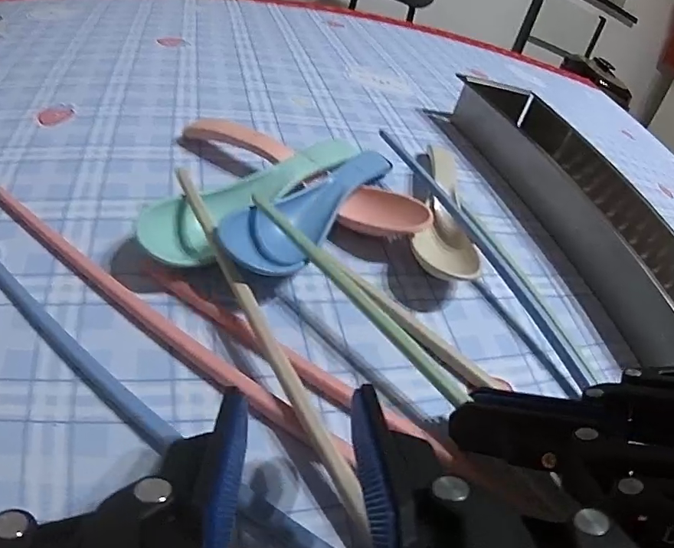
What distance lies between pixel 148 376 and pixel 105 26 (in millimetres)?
386

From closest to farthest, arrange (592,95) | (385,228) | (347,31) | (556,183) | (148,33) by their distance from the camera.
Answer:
(385,228) < (556,183) < (148,33) < (347,31) < (592,95)

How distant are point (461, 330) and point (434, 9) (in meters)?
1.43

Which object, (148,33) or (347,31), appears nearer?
(148,33)

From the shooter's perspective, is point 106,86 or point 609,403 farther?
point 106,86

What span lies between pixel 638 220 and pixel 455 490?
0.31 meters

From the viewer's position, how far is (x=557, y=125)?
366 millimetres

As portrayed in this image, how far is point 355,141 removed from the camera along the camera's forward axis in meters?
0.30

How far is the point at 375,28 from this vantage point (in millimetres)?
545

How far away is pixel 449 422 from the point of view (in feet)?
0.51

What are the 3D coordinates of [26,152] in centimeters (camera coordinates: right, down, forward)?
(-17.2, -7.0, 21.6)

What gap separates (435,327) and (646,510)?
0.13 m

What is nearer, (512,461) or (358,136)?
(512,461)

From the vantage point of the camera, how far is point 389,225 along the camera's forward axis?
0.722 feet

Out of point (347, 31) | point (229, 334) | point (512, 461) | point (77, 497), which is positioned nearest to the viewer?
point (77, 497)

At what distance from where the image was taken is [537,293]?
0.23 metres

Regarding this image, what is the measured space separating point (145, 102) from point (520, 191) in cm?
26.4

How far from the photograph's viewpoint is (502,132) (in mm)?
318

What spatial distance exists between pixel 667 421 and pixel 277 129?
26.5 cm

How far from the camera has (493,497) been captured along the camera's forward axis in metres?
0.08

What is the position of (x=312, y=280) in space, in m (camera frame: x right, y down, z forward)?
(-0.011, 0.003, 0.205)

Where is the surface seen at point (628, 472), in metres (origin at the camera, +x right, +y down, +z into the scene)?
(0.081, 0.053, 0.102)

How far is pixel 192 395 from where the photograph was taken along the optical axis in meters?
0.15
